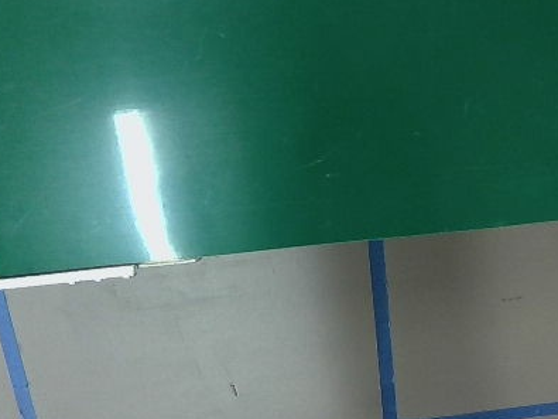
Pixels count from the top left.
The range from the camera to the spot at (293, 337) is 0.430 m.
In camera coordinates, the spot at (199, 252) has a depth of 0.342 m.
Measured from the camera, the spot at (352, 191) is 0.334 m away.
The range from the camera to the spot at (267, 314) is 0.427 m.
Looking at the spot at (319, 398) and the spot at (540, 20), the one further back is the spot at (319, 398).
